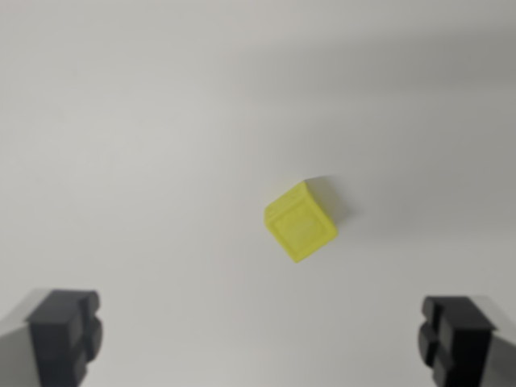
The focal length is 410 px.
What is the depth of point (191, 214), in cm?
45.3
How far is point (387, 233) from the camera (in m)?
0.452
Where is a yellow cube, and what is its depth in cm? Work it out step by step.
Location: (296, 221)
Edges: (281, 197), (317, 249)
Size in the image = √((317 - 281)² + (249 - 197)²) = 63 px
True size ≈ 6.7 cm
Distance from the camera = focal length × true size / size in the image = 410 × 6.7 / 63 = 43.6 cm
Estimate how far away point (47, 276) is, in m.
0.476
